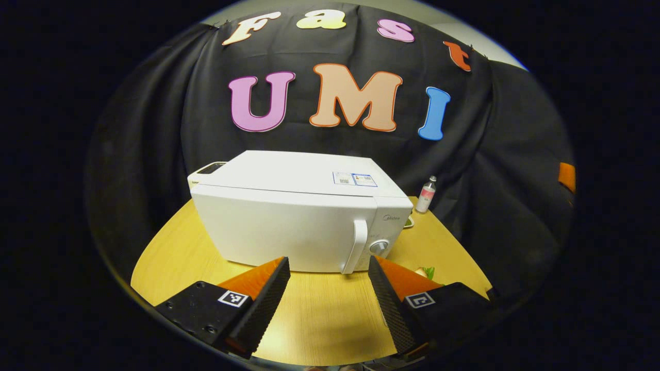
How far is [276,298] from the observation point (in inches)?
3.85

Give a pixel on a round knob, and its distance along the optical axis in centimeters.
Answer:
[379, 247], 29.0 centimeters

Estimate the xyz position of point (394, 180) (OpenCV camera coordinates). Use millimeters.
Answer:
(287, -47, 692)

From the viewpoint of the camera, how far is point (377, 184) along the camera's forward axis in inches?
12.23

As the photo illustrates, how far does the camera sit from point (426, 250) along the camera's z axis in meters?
0.437

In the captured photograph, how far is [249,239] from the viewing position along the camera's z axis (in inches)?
10.97

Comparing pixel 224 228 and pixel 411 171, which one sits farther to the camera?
pixel 411 171

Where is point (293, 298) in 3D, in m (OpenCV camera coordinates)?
(-0.079, 0.272, 0.281)

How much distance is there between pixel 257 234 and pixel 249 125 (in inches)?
22.79

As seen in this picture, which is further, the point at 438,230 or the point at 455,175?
the point at 455,175

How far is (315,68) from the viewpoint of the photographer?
469mm

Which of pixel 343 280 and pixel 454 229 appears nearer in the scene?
pixel 343 280

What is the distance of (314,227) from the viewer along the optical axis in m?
0.265

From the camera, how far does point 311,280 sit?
0.335 metres

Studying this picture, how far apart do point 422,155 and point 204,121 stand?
3.437 ft

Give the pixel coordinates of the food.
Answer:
(427, 271)

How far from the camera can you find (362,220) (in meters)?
0.260

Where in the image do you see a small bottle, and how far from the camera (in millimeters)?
(425, 194), 573 millimeters

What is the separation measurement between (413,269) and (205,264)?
0.577 meters

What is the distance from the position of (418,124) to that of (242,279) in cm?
74.7
